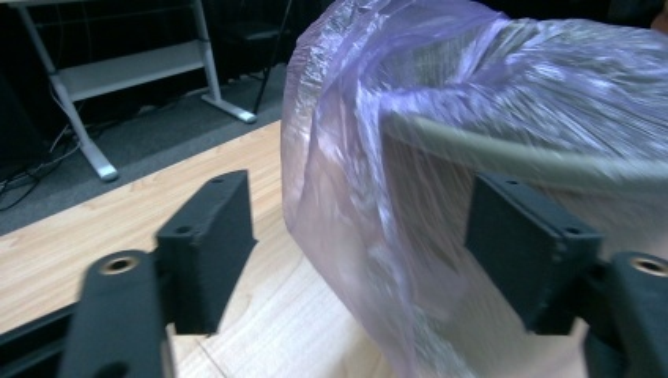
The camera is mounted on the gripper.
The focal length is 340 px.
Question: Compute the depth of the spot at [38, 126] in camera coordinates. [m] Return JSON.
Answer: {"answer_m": 1.55}

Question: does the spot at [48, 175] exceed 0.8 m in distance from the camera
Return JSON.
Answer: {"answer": true}

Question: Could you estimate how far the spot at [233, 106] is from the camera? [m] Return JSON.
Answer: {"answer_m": 2.03}

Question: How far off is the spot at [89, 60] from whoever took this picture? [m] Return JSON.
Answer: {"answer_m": 1.67}

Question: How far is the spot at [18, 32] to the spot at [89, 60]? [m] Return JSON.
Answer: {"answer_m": 0.33}

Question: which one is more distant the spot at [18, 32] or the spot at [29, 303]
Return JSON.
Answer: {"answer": "spot at [18, 32]"}

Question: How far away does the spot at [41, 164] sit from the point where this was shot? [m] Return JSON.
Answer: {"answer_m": 1.53}

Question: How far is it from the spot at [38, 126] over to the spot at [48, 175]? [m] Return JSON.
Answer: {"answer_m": 0.24}

